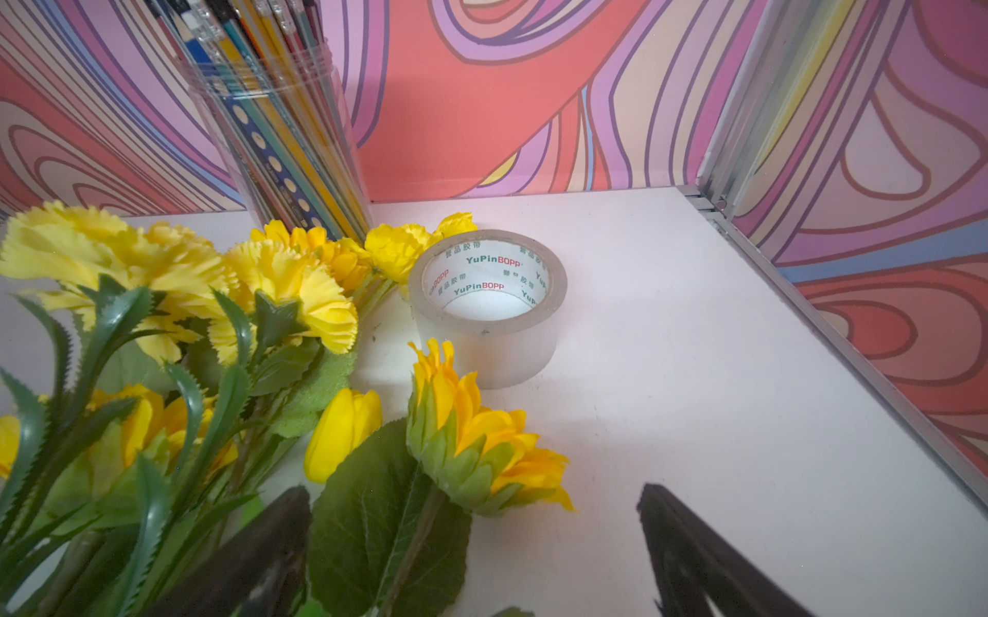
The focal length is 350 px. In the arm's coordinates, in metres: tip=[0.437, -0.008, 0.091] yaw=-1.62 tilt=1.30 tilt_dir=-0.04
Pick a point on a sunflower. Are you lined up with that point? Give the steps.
Sunflower: pixel (481, 437)
Going straight down, the gripper lands at: (481, 582)
Gap right in the image ≈ 0.001 m
Gap up in the image ≈ 0.028 m
Image right, in the arm's axes = (cos(yaw), sin(yaw)) = (cos(-1.62), sin(-1.62)) = (-0.049, -0.999)
Image up, in the arm's axes = (-sin(yaw), cos(yaw)) = (0.999, -0.049)
Move = gap right * image right + gap up * image up = 0.001 * (-0.049, -0.999) + 0.028 * (0.999, -0.049) = (0.028, -0.002) m
New position = tip + move = (0.437, -0.008) + (0.028, -0.002) = (0.465, -0.010) m
Length of the move = sqrt(0.028^2 + (-0.002)^2) = 0.028 m
Lined up (within 0.02 m)? 0.028 >= 0.02, so no
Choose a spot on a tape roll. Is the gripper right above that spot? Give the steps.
Tape roll: pixel (487, 305)
Going straight down, the gripper lands at: (481, 582)
Gap right in the image ≈ 0.004 m
Gap up in the image ≈ 0.159 m
Image right, in the arm's axes = (cos(yaw), sin(yaw)) = (cos(-1.62), sin(-1.62)) = (-0.049, -0.999)
Image up, in the arm's axes = (-sin(yaw), cos(yaw)) = (0.999, -0.049)
Move = gap right * image right + gap up * image up = 0.004 * (-0.049, -0.999) + 0.159 * (0.999, -0.049) = (0.159, -0.012) m
New position = tip + move = (0.437, -0.008) + (0.159, -0.012) = (0.596, -0.020) m
Length of the move = sqrt(0.159^2 + (-0.012)^2) = 0.159 m
Lined up (within 0.02 m)? 0.159 >= 0.02, so no
